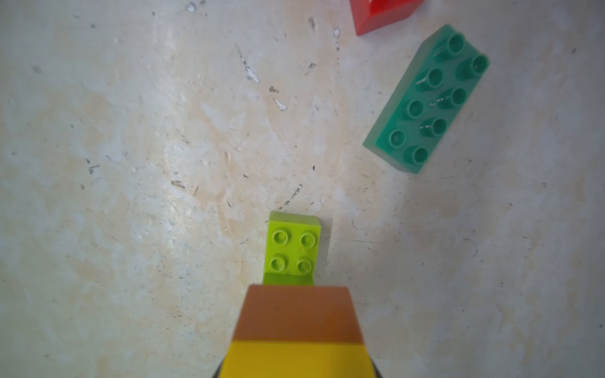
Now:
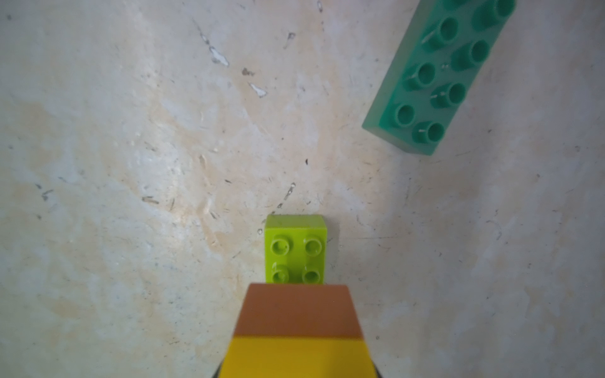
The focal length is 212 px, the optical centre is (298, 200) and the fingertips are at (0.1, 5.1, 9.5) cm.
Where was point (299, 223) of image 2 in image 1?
[298, 219]
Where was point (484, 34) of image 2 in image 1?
[463, 84]
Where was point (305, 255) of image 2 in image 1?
[300, 247]
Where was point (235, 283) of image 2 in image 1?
[239, 267]
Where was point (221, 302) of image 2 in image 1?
[225, 283]
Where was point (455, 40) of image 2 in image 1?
[440, 85]
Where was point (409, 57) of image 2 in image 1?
[404, 94]
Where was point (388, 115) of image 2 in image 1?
[384, 137]
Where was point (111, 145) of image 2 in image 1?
[154, 134]
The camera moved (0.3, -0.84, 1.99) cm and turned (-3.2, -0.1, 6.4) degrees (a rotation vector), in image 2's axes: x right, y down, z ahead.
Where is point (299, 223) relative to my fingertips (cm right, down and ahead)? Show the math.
In image 1: (298, 219)
Lens distortion: small
Corrected for the turn = (298, 219) rotated by (3.2, 0.1, -6.4) degrees = (300, 207)
Parallax in y = 207 - 223 = -16 px
Pixels from centre = 207 - 200 = 7 px
Depth = (focal length * move down - pixels from centre * move ahead) / parallax = (212 * (-0.84) - 7 * 1.99) / (-16) = (-178.08 - 13.93) / (-16) = -192.01 / (-16) = 12.0 cm
Right of the camera = (x - centre x) * depth / focal length = (299 - 298) * 12.0 / 212 = 0.1 cm
Down from the camera = (y - centre y) * depth / focal length = (223 - 200) * 12.0 / 212 = 1.3 cm
Offset = (right, down, depth) - fingertips = (0.1, 1.3, 12.0) - (0.1, 5.1, 9.5) = (0.0, -3.8, 2.5) cm
Between the fingers? no
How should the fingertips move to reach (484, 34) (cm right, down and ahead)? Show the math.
In image 1: (463, 84)
Lens distortion: small
Corrected for the turn = (463, 84) rotated by (3.2, 0.1, -6.4) degrees = (454, 49)
Parallax in x = 454 - 484 = -30 px
Pixels from centre = 454 - 298 = 156 px
Depth = (focal length * move right - pixels from centre * move ahead) / parallax = (212 * 0.3 - 156 * 1.99) / (-30) = (63.6 - 310.44) / (-30) = -246.84 / (-30) = 8.2 cm
Right of the camera ~ 7.2 cm
Down from the camera ~ -6.0 cm
Offset = (right, down, depth) - fingertips = (7.2, -6.0, 8.2) - (0.1, 5.1, 9.5) = (7.1, -11.1, -1.3) cm
Between the fingers? no
